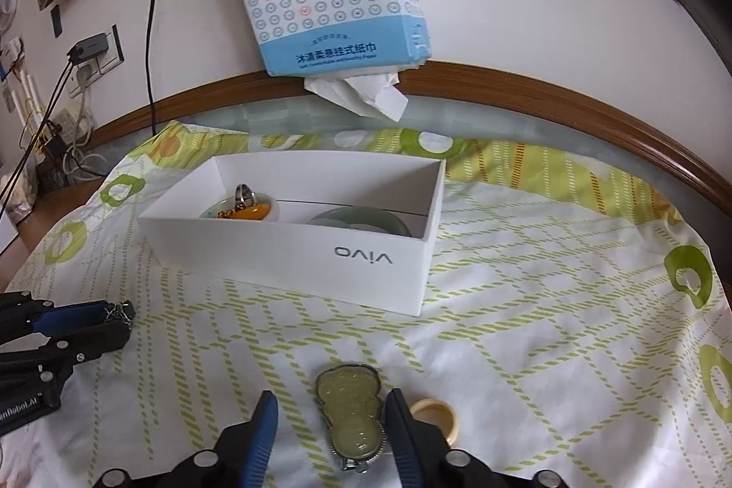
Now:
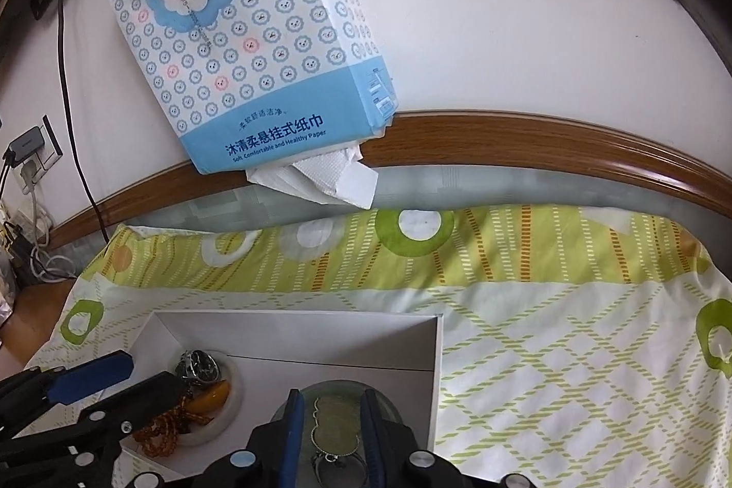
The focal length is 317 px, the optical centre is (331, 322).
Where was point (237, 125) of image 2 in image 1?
[310, 41]
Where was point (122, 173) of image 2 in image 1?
[183, 79]
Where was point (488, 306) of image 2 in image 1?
[481, 195]
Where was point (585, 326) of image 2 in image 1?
[560, 223]
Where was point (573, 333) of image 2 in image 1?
[550, 224]
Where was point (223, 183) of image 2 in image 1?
[281, 91]
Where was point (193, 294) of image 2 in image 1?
hidden
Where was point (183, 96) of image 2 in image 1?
[272, 14]
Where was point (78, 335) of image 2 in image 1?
[117, 200]
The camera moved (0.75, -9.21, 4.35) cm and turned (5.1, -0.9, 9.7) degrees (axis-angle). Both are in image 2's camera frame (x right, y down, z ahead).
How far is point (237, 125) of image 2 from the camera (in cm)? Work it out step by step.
In image 1: (310, 41)
Lens distortion: too large to triangulate
Depth by eye ≈ 17.6 cm
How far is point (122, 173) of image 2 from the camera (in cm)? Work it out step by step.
In image 1: (183, 79)
Lens distortion: too large to triangulate
Depth by eye ≈ 32.3 cm
